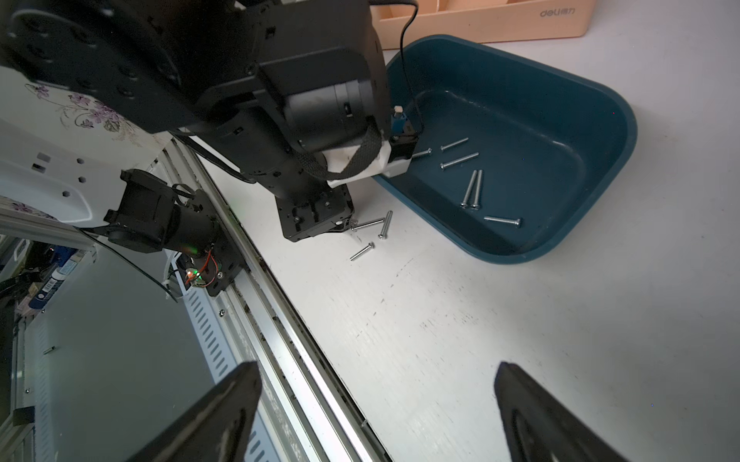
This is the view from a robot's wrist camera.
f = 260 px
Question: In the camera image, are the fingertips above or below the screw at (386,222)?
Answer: Below.

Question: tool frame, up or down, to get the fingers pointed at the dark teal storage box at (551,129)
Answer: Up.

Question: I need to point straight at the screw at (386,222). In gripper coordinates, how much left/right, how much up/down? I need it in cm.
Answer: 1.7 cm right and 4.6 cm down.

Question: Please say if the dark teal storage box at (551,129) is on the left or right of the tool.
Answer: Right.

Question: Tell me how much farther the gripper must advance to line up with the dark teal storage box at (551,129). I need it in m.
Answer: 0.221 m.

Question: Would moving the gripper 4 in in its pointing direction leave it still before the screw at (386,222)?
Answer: Yes.

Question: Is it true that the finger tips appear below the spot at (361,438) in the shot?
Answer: No.

